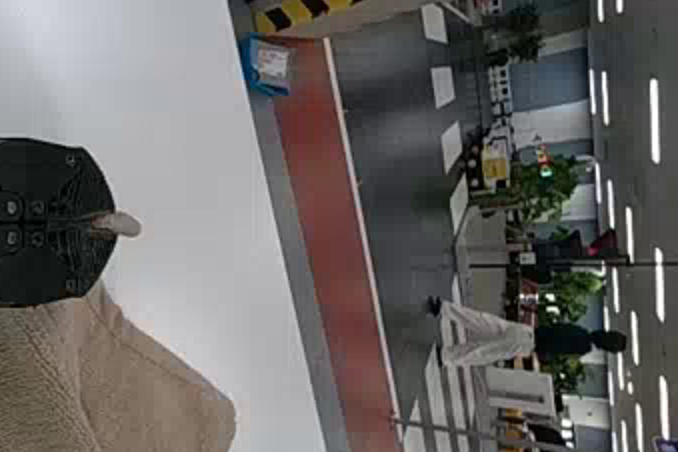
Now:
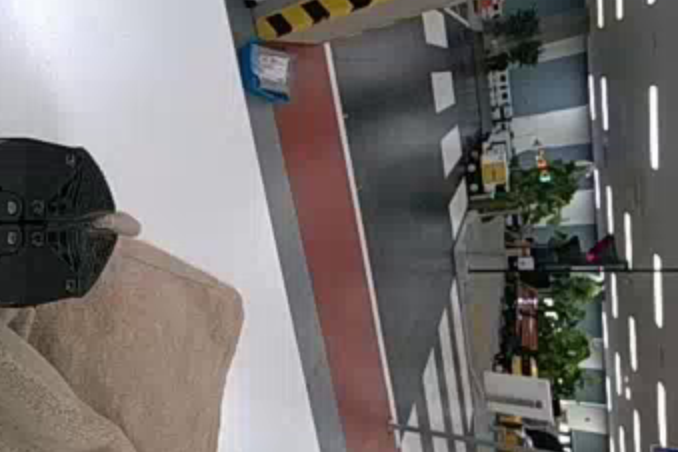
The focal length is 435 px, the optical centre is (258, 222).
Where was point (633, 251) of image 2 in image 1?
[634, 244]
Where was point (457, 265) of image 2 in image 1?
[458, 260]
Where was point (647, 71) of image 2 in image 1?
[647, 64]
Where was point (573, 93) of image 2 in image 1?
[573, 87]
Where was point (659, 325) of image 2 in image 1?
[660, 319]
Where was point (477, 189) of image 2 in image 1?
[477, 184]
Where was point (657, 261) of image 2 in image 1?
[658, 254]
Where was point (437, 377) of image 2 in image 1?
[439, 372]
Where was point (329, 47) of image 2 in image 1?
[328, 41]
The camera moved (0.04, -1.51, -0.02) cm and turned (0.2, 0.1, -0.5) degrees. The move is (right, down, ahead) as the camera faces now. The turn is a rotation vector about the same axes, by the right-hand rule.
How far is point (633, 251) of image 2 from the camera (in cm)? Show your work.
Match in image 1: (634, 244)
Lens distortion: small
With the camera's turn undone = (634, 244) rotated by (-0.2, -0.1, 0.5) degrees = (633, 249)
Disparity in y = 249 - 251 = -2 px, too small to triangulate
Depth ~ 824.8 cm
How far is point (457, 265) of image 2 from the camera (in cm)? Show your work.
Match in image 1: (458, 260)
Lens distortion: small
With the camera's turn undone = (458, 260) rotated by (-0.2, -0.1, 0.5) degrees = (457, 263)
Disparity in y = 263 - 265 = -2 px, too small to triangulate
Depth ~ 615.8 cm
